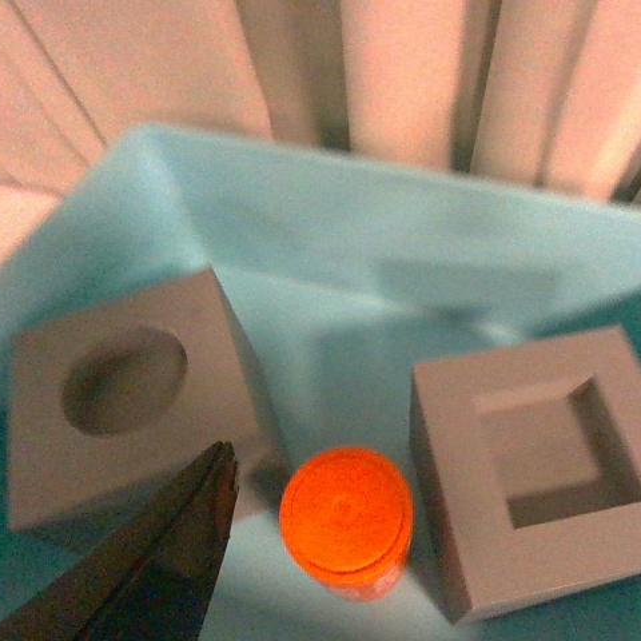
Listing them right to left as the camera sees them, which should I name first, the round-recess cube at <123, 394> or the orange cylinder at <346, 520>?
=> The orange cylinder.
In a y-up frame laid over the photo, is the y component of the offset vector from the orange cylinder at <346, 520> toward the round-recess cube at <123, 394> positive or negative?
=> Positive.
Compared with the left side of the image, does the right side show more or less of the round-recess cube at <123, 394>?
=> Less.
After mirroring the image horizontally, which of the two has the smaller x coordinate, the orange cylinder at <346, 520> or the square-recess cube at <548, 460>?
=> The square-recess cube.
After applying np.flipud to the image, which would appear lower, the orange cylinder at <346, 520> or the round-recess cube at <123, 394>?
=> The round-recess cube.
